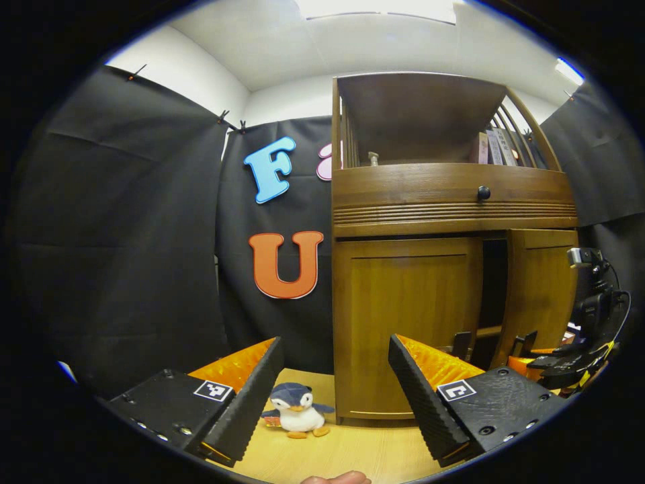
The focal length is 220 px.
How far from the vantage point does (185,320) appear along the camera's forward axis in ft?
1.879

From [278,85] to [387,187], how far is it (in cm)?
173.5

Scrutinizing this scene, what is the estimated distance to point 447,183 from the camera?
0.306 meters

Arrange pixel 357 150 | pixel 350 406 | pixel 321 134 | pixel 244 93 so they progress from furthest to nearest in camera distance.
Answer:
pixel 244 93 > pixel 321 134 > pixel 357 150 > pixel 350 406

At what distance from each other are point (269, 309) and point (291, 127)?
91.8 cm

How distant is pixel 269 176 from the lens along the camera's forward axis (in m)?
0.832

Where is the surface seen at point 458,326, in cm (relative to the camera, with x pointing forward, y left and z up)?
(29.7, -23.7, -17.1)

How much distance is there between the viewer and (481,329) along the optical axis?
28.4 cm

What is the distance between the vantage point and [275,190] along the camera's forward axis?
0.820 metres

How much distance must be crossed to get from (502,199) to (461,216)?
9.7cm

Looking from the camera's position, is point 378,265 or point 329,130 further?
point 329,130

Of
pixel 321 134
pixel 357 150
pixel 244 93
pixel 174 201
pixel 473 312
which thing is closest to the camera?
pixel 473 312

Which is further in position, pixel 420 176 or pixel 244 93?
pixel 244 93

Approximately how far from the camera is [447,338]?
0.301 meters

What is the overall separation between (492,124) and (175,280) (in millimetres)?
1313

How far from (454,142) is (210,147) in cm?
96.4

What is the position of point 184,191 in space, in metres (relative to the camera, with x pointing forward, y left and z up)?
(0.614, 0.481, 0.197)

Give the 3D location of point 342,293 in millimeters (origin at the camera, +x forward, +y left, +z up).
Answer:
(354, -33, -99)

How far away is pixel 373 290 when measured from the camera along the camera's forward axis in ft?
1.116

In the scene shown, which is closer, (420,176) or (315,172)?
(420,176)

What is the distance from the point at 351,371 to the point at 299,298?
1.434 ft

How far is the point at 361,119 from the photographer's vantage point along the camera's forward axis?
645 millimetres

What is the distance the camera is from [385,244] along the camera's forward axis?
0.334m
